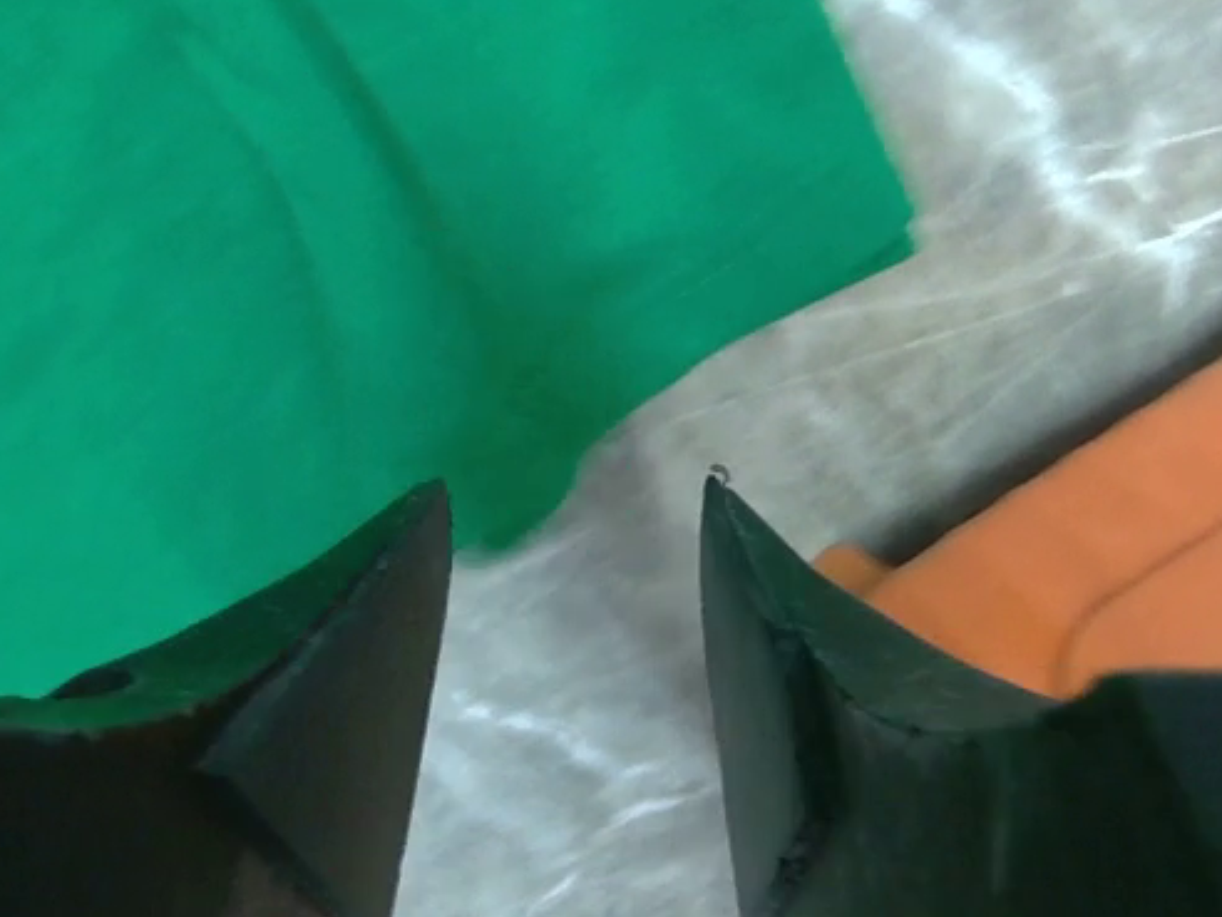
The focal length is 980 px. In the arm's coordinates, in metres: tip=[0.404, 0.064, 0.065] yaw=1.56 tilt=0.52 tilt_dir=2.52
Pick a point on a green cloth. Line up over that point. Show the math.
Green cloth: at (284, 155)
Going straight down, the gripper lands at: (501, 370)
Error right in the image ≈ -0.034 m
Error up in the image ≈ 0.046 m
Image right, in the arm's axes = (cos(yaw), sin(yaw)) = (cos(1.56), sin(1.56)) = (0.011, 1.000)
Image up, in the arm's axes = (-sin(yaw), cos(yaw)) = (-1.000, 0.011)
Move = error right · image right + error up · image up = -0.034 · (0.011, 1.000) + 0.046 · (-1.000, 0.011) = (-0.046, -0.033) m
Goal = tip + move = (0.404, 0.064) + (-0.046, -0.033) = (0.358, 0.031) m
Length of the move = √((-0.046)² + (-0.033)²) = 0.057 m
Lined up before the move (within 0.02 m)? 0.057 ≥ 0.02, so no
